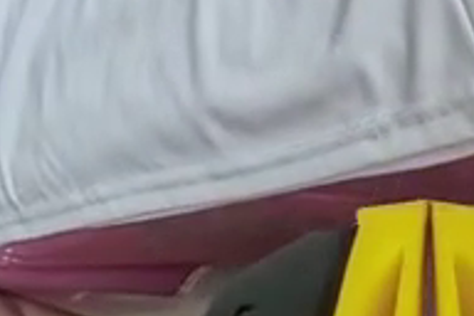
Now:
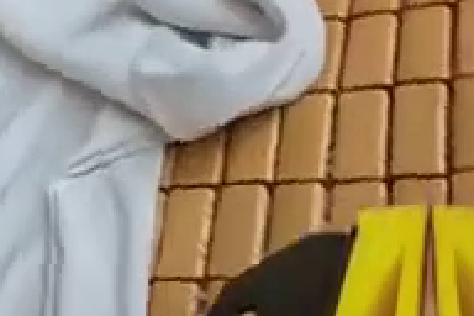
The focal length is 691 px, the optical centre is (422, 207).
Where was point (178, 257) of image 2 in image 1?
out of view
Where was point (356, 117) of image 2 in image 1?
out of view
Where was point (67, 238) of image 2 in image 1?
out of view
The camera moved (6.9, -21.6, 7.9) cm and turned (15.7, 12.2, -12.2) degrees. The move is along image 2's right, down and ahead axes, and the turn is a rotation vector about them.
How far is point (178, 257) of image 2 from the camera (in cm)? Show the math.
In image 1: out of view, so can't triangulate
Depth by eye ≈ 24.5 cm
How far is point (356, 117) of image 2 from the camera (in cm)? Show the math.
In image 1: out of view, so can't triangulate
Depth by eye ≈ 25.0 cm
